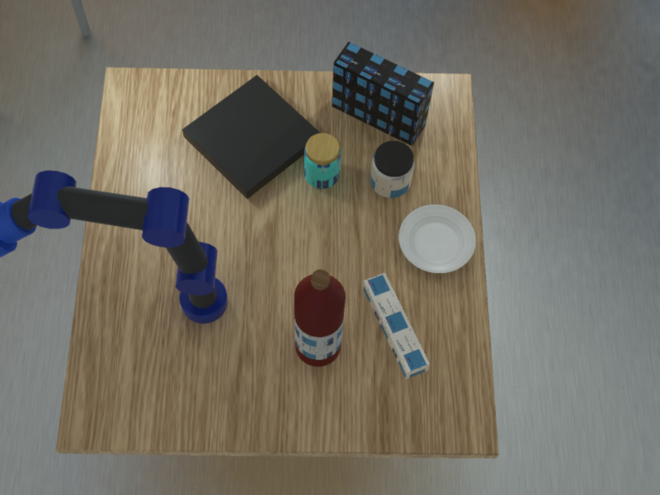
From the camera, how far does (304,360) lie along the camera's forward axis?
6.012 feet

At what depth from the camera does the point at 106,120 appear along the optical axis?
2.076 metres

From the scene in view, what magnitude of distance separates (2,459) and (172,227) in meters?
1.162

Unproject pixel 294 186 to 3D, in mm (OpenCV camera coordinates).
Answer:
(-74, -127, 2016)

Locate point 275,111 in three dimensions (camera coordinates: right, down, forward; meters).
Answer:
(-0.116, -0.288, 2.061)

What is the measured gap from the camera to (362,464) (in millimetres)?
2412

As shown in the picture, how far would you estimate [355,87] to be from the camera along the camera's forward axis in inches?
78.65

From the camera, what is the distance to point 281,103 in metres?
2.070

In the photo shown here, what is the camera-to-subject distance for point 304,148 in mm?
2028

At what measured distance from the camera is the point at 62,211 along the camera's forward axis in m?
1.605

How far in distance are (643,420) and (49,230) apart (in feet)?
5.444

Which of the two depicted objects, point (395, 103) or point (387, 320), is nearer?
point (387, 320)

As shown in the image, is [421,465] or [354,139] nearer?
[354,139]

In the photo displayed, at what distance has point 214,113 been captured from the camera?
205.5cm

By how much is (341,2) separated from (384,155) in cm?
126.2

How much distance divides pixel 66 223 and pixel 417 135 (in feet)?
2.582

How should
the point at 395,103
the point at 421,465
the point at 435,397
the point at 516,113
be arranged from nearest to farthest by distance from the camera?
the point at 435,397 < the point at 395,103 < the point at 421,465 < the point at 516,113

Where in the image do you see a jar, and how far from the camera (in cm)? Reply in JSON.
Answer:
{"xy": [392, 169], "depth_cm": 192.6}

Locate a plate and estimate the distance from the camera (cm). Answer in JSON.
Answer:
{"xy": [437, 238], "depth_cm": 196.5}
